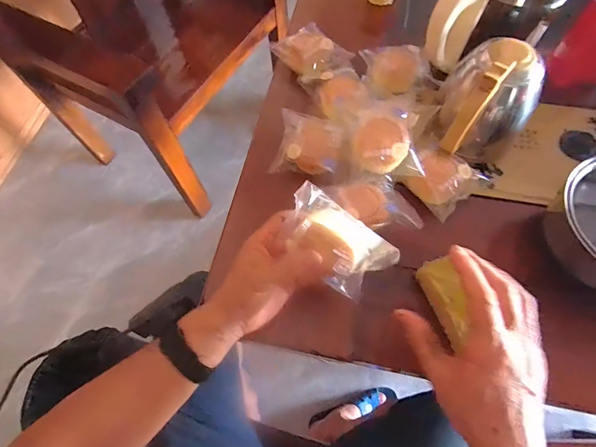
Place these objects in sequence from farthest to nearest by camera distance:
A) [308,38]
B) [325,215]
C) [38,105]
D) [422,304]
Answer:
[38,105], [308,38], [422,304], [325,215]

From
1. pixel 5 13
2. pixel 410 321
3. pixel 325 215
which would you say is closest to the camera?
pixel 410 321

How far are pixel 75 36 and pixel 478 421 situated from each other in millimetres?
1350

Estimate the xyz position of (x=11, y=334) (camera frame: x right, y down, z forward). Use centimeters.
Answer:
(-88.4, 34.3, 107.3)

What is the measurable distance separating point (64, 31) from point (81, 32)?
0.153 feet

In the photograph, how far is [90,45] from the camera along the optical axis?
1105 mm

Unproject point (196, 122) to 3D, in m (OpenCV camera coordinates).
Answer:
(-0.428, -0.428, 1.464)

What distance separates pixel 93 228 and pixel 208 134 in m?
0.60

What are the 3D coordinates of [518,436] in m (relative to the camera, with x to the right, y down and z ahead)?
(0.169, 0.163, 0.266)

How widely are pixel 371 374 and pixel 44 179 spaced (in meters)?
1.39

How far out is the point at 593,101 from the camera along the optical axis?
1.856 feet

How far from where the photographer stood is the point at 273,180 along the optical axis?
1.691 feet

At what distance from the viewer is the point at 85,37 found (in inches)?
42.37

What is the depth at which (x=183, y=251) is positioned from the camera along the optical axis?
1.25 m

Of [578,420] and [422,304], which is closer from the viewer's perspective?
[422,304]

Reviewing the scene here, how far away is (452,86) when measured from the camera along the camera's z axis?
1.569ft

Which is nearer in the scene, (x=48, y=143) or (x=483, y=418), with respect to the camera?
(x=483, y=418)

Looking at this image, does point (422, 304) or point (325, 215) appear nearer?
point (325, 215)

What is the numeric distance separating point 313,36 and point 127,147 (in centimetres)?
104.2

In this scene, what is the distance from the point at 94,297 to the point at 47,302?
13.4 cm

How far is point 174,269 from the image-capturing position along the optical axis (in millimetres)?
1246

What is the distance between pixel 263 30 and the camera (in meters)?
1.03

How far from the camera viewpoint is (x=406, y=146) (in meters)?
0.45
